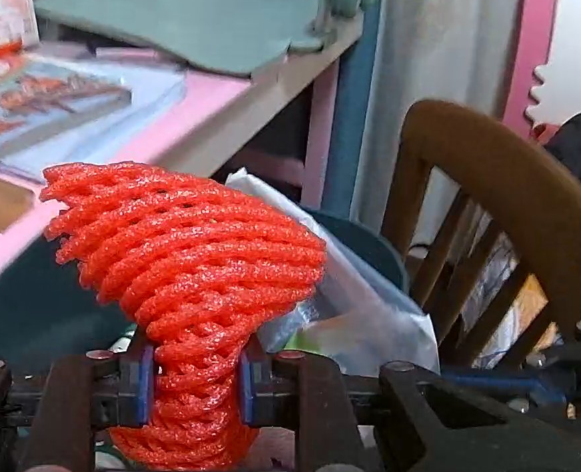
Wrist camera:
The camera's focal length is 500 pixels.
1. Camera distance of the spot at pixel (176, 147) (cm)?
44.5 centimeters
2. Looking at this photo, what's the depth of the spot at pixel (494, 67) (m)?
1.103 meters
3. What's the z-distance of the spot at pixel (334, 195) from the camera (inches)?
57.1 inches
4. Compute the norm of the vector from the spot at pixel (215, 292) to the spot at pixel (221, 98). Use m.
0.415 meters
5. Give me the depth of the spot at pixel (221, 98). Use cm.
50.5 centimeters
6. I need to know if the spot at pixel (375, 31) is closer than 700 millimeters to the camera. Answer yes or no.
no
